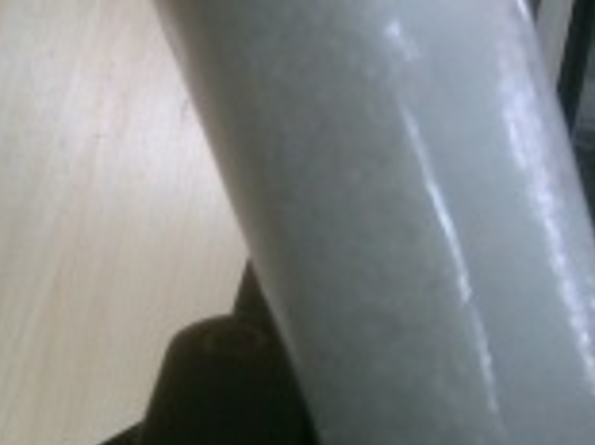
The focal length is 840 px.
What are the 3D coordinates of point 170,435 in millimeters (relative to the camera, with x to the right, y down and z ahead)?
(-10, 17, 69)

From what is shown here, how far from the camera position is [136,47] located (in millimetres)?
349

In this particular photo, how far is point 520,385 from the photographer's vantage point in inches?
2.46

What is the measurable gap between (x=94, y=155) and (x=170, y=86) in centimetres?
6.6

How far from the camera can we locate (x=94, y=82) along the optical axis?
0.323 metres

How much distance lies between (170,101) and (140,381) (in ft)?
0.454

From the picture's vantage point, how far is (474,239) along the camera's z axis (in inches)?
2.41

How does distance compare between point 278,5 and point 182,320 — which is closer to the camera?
point 278,5

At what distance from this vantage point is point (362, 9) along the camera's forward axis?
0.191 ft

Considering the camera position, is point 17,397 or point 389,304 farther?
point 17,397

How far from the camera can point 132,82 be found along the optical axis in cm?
35.3

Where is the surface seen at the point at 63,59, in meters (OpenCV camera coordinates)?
(-0.083, -0.059, 0.302)

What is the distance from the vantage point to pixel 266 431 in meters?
0.070

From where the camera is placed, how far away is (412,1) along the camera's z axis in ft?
0.193

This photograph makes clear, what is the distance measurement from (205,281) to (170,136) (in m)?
0.110

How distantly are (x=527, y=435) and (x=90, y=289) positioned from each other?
311mm

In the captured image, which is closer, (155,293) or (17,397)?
(17,397)

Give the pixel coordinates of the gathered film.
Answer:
(389, 174)
